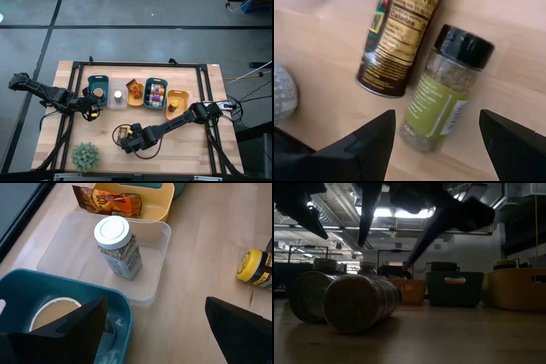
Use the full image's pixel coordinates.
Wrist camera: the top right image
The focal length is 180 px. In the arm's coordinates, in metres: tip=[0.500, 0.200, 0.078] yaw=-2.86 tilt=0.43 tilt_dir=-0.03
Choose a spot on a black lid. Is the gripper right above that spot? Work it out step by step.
Black lid: pixel (464, 47)
Going straight down, the gripper lands at: (454, 102)
Offset right in the picture ≈ 0.006 m
Offset up in the picture ≈ 0.042 m
Picture right, in the arm's axes = (cos(yaw), sin(yaw)) = (cos(-2.86), sin(-2.86)) = (-0.961, -0.278)
Picture up, in the arm's axes = (-sin(yaw), cos(yaw)) = (0.278, -0.961)
Move = offset right × picture right + offset up × picture up = 0.006 × (-0.961, -0.278) + 0.042 × (0.278, -0.961) = (0.006, -0.042) m
Target = tip + move = (0.500, 0.200) + (0.006, -0.042) = (0.506, 0.158) m
Distance to move = √(0.006² + (-0.042)²) = 0.042 m
Lined up (within 0.02 m)? 0.042 ≥ 0.02, so no
